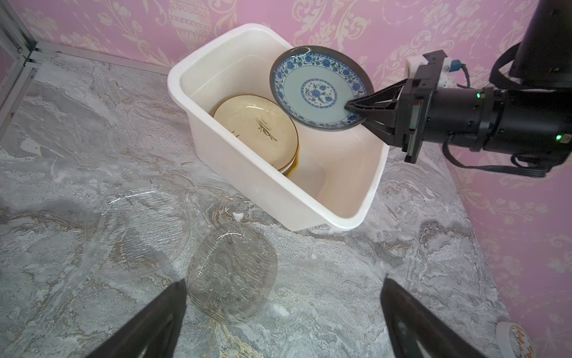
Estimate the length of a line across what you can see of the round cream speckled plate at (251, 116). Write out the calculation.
Actual size ≈ 17.1 cm
Edge pixels: (229, 98), (295, 152)
Size in pixels = √((295 - 229)² + (152 - 98)²) = 85 px
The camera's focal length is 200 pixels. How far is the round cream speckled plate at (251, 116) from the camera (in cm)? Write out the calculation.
Depth = focal length × actual size / size in pixels = 200 × 17.1 / 85 = 40.2 cm
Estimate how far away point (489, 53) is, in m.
0.540
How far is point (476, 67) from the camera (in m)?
0.579
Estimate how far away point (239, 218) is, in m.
0.404
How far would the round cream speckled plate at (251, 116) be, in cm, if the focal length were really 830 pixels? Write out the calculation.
Depth = focal length × actual size / size in pixels = 830 × 17.1 / 85 = 167.0 cm
